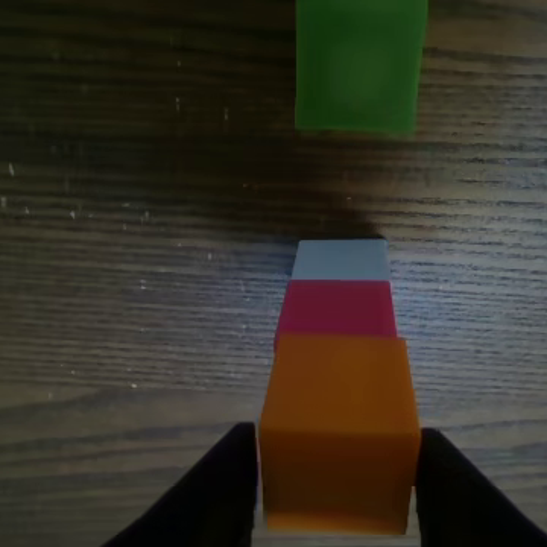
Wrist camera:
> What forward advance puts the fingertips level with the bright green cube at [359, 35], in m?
~0.039 meters
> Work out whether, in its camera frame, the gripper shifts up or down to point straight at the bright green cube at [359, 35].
Up
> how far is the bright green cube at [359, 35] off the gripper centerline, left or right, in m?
Right: 0.003 meters
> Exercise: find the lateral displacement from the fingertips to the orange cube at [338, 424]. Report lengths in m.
Right: 0.002 meters
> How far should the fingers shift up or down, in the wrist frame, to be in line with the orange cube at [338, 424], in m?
Up: 0.019 meters
